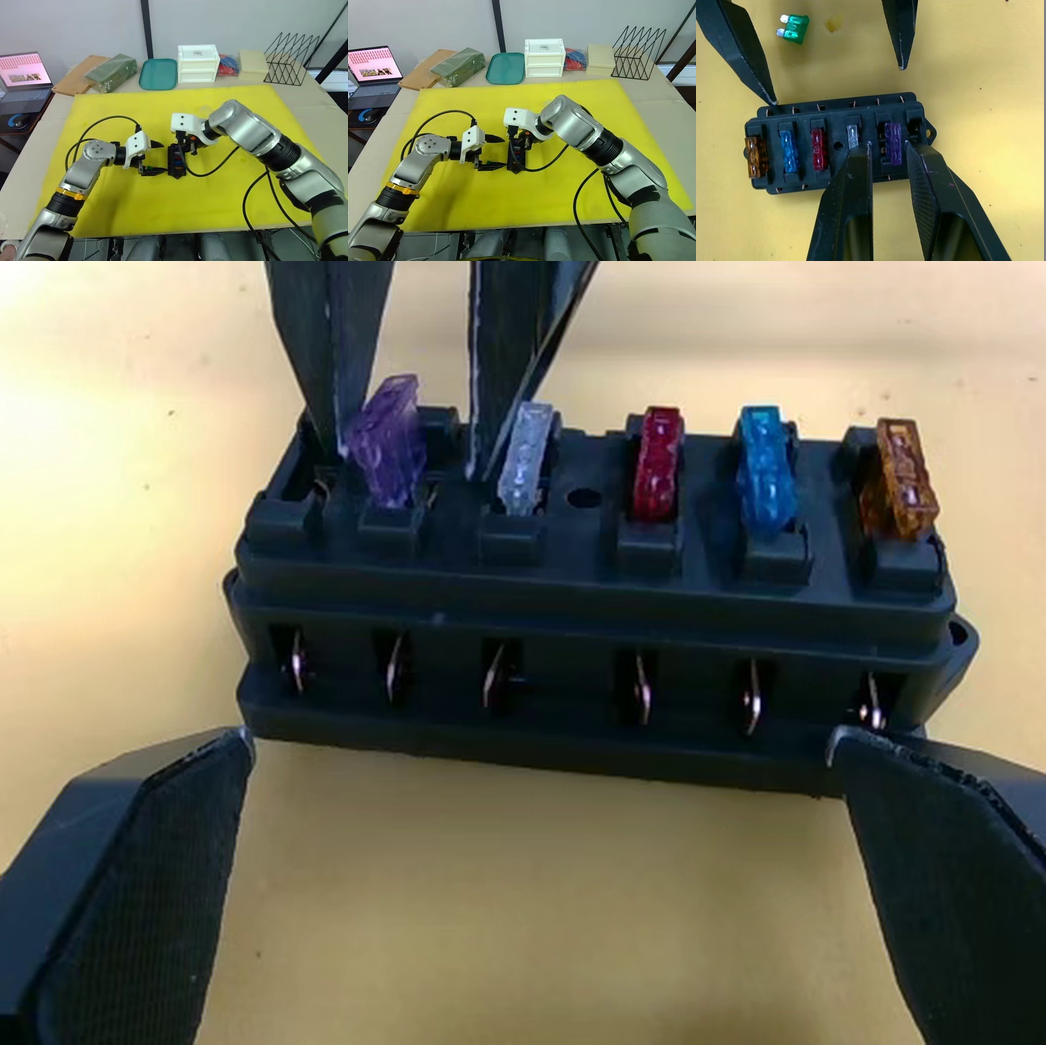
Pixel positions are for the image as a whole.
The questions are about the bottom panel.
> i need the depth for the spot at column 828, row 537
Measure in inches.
4.4
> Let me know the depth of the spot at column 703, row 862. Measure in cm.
11.4
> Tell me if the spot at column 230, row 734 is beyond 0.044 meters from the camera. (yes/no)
yes
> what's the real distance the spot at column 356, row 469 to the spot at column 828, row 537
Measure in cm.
6.4
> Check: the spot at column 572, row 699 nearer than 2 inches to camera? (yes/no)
no
